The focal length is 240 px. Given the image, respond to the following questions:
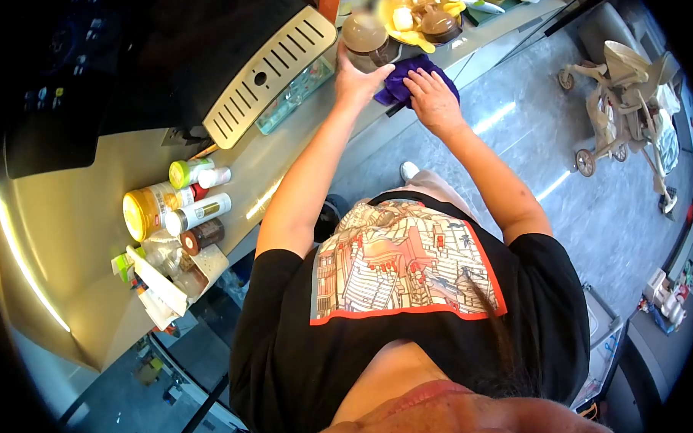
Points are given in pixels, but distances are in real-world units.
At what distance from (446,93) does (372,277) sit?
35.5cm

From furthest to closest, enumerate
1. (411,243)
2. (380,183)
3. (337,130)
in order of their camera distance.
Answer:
(380,183) > (337,130) > (411,243)

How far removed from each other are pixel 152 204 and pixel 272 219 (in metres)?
0.359

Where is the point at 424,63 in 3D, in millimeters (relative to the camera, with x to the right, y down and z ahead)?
(157, -316, 387)

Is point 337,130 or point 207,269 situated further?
point 207,269

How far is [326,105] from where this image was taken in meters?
0.466

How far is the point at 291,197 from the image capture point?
34.1 cm

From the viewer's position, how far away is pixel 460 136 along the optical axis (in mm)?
370

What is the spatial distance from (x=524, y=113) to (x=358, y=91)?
1234mm

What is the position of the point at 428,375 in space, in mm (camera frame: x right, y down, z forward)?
(62, 122, 142)

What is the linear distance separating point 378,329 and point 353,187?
1.229 metres

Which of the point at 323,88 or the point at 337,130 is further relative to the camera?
the point at 323,88

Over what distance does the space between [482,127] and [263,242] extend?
126.2 centimetres

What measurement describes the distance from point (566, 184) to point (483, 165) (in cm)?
131.3

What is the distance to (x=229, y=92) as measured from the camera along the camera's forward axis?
0.330m

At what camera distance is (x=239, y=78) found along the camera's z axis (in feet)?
1.042

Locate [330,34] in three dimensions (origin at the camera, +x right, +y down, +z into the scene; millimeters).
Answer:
(-26, -270, 271)

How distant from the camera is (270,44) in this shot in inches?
11.37

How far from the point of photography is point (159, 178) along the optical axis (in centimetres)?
46.0

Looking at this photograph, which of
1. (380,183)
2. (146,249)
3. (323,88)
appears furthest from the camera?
(380,183)

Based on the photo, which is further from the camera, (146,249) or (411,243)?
(146,249)

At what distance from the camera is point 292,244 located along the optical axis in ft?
1.061

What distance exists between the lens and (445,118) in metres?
0.372
